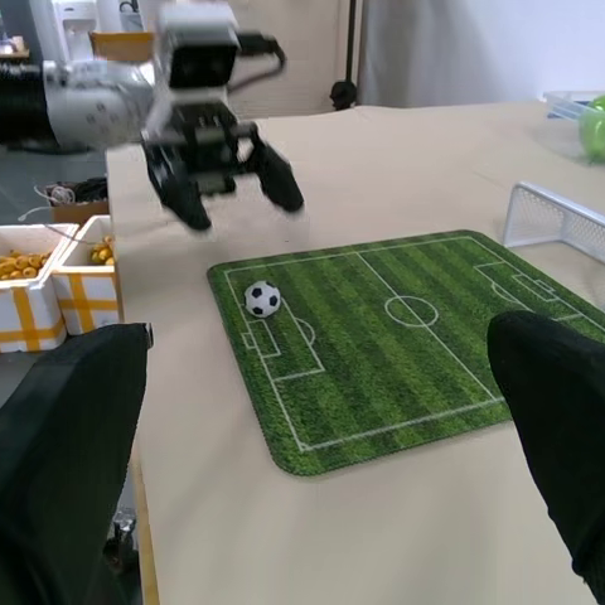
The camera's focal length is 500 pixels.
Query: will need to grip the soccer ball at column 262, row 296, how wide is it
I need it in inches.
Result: 0.8 in
